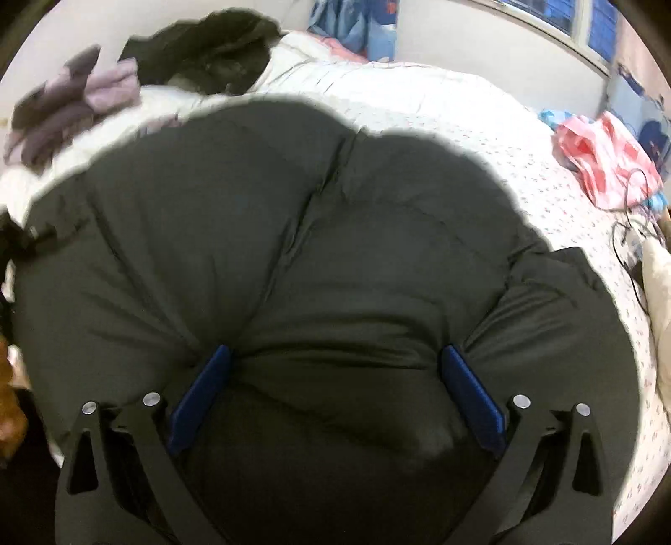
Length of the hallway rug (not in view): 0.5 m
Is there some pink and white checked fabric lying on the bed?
Yes, there is.
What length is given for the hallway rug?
0.5 m
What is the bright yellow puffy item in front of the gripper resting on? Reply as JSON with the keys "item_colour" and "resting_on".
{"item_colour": "black or very dark grey, not yellow", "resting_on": "a bed"}
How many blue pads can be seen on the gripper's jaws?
There are two blue pads.
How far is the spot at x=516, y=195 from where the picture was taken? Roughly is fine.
Approximately 33 centimeters.
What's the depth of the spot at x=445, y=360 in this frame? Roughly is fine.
Approximately 11 centimeters.
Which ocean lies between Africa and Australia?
The Indian Ocean lies between Africa and Australia.
